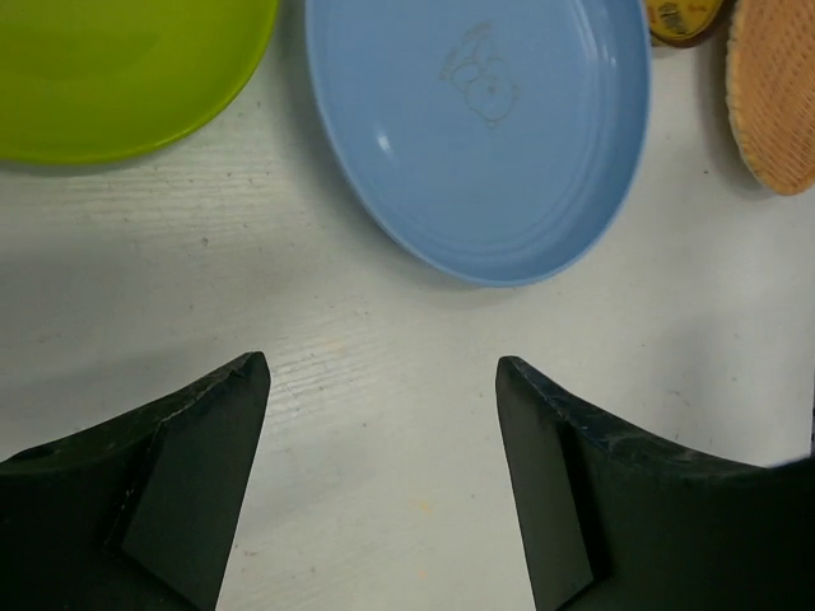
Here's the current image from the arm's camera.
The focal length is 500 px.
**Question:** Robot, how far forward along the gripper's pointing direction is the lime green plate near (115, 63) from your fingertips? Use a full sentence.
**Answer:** Depth-wise, along the approach, the lime green plate near (115, 63) lies in front of the fingers by 3.4in.

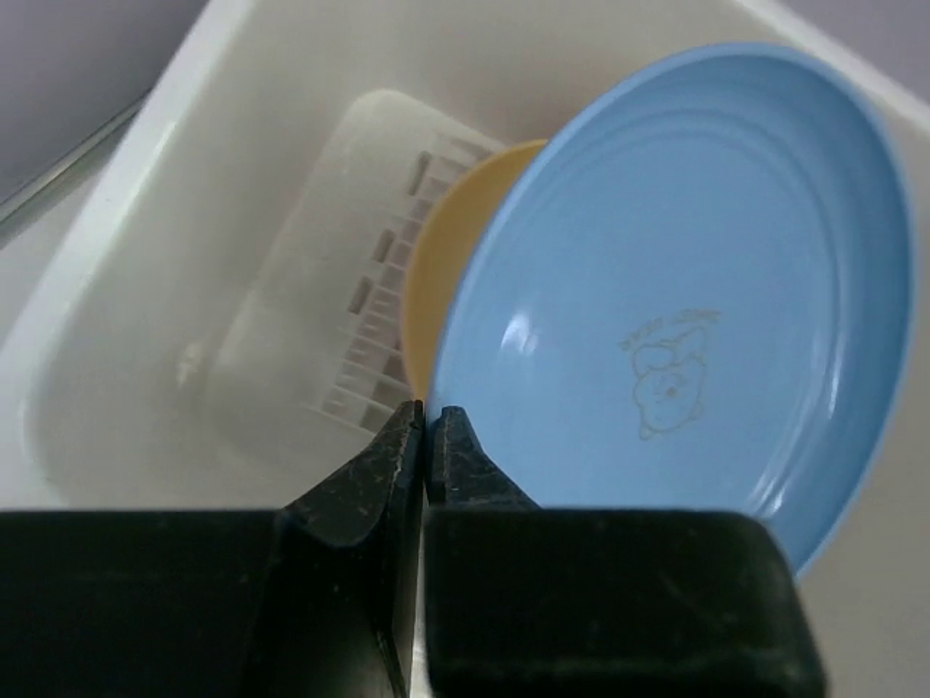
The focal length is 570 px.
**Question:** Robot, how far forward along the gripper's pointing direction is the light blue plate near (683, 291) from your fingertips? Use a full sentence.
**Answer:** Depth-wise, along the approach, the light blue plate near (683, 291) lies in front of the fingers by 1.9in.

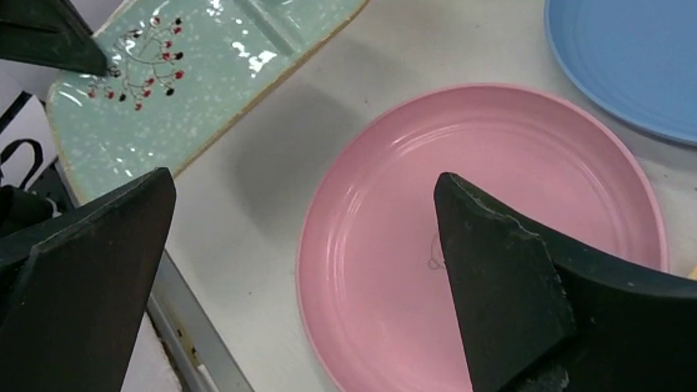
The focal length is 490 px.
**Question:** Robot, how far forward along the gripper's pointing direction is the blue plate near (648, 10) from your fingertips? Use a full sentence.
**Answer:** Depth-wise, along the approach, the blue plate near (648, 10) lies in front of the fingers by 6.3in.

